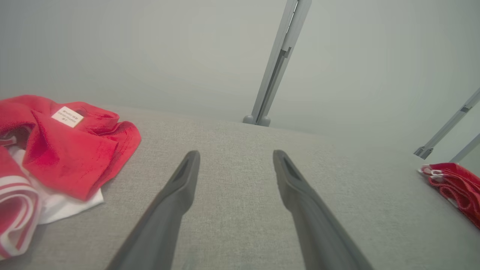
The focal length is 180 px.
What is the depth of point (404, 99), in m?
0.783
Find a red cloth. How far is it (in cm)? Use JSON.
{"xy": [77, 156], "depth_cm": 18.0}
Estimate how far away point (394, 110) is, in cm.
81.3
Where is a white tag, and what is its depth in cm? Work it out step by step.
Position in the image: (67, 116)
Edge pixels: (57, 111), (79, 122)
Span in the image = sqrt((79 - 57)^2 + (122 - 111)^2) = 25 px
Physical span: about 2.7 cm
Depth = focal length * physical span / span in the image = 180 * 2.7 / 25 = 19.4 cm
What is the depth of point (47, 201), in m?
0.150
